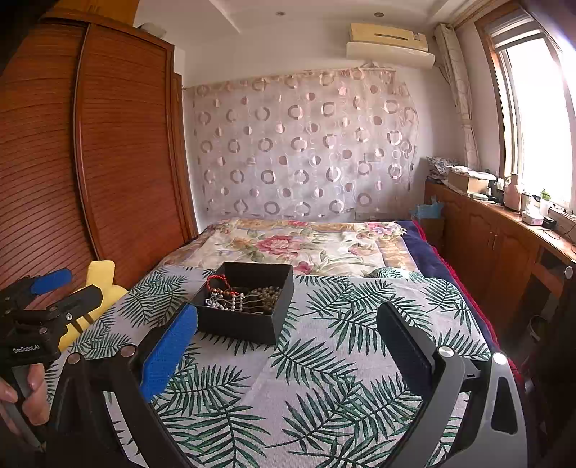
Depth-wise, which is further back, the spot at pixel x=228, y=89 or the spot at pixel x=224, y=216?
spot at pixel x=224, y=216
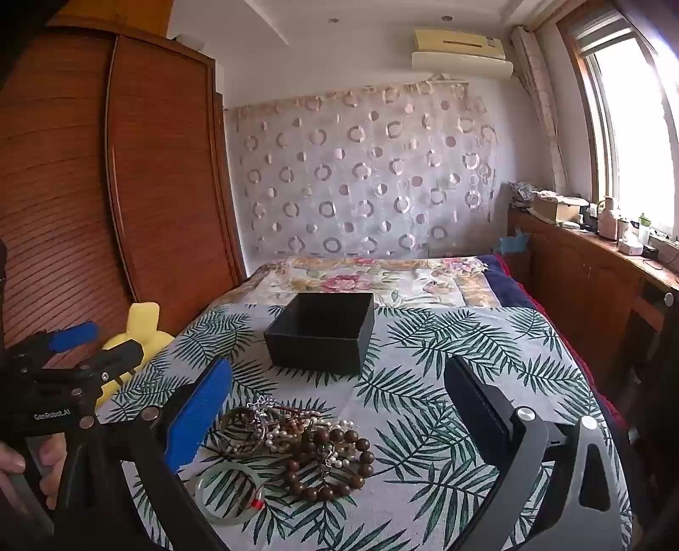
Depth-wise, which is further back, the spot at pixel x=242, y=461 or the spot at pixel x=494, y=223?
spot at pixel x=494, y=223
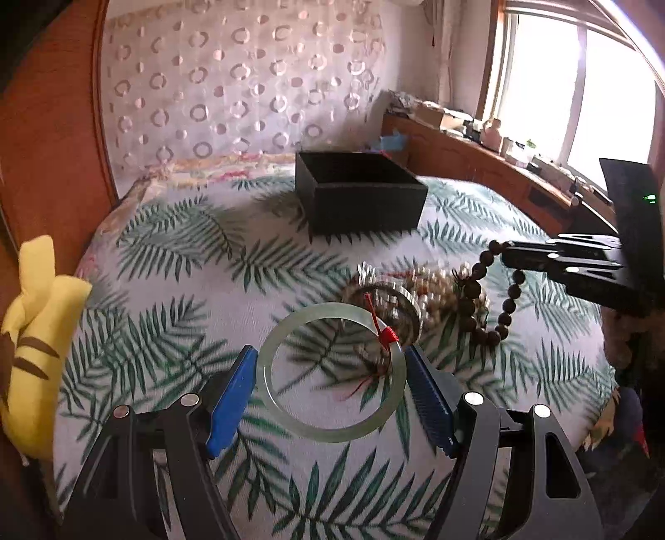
Depth-wise, which is further back, the spot at pixel x=441, y=453 or the spot at pixel x=371, y=75?
spot at pixel x=371, y=75
